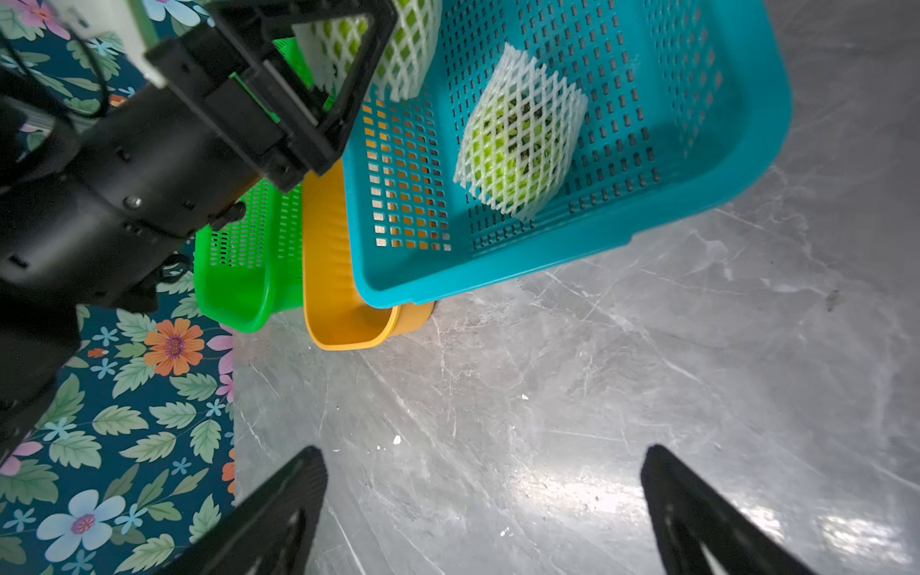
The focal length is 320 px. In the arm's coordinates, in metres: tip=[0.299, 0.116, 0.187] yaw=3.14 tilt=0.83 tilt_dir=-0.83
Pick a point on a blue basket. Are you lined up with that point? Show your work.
Blue basket: at (675, 66)
Going straight down, the gripper lands at: (621, 378)
Gap right in the image ~ 0.048 m
Gap up in the image ~ 0.181 m
Image right, in the arm's axes = (cos(yaw), sin(yaw)) = (cos(3.14), sin(3.14)) = (-1.000, 0.002)
Image up, in the arm's axes = (-sin(yaw), cos(yaw)) = (-0.002, -1.000)
Move = gap right * image right + gap up * image up = 0.048 * (-1.000, 0.002) + 0.181 * (-0.002, -1.000) = (-0.048, -0.181) m
Target = tip + move = (0.299, 0.116) + (-0.048, -0.181) = (0.251, -0.065) m
Distance to move = sqrt((-0.048)**2 + (-0.181)**2) = 0.187 m
Lined up (within 0.02 m)? 0.187 >= 0.02, so no
